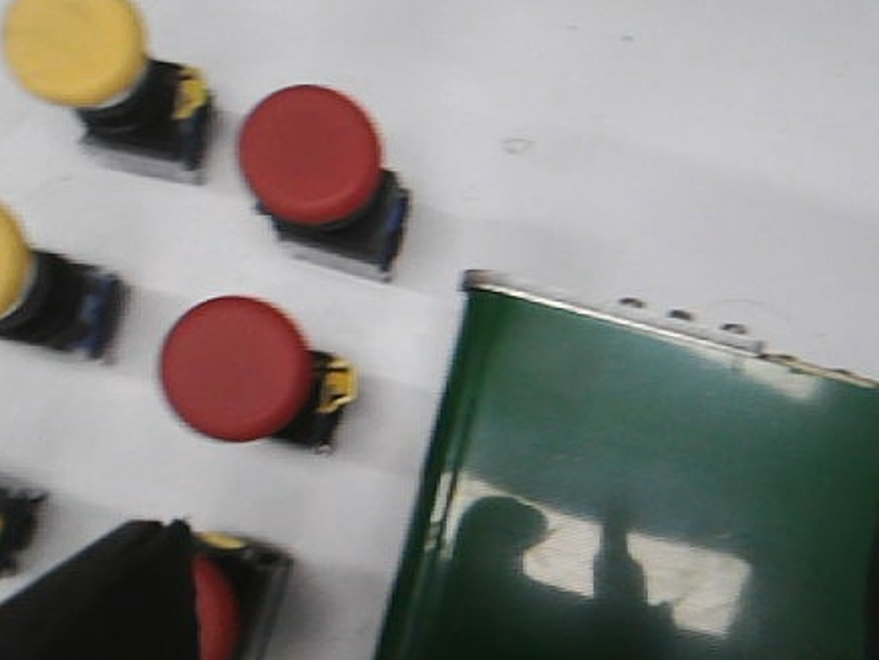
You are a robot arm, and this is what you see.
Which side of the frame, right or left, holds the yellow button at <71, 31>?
left
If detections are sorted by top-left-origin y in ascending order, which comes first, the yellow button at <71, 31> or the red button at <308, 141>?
the yellow button
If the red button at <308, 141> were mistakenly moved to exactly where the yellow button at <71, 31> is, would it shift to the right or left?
left
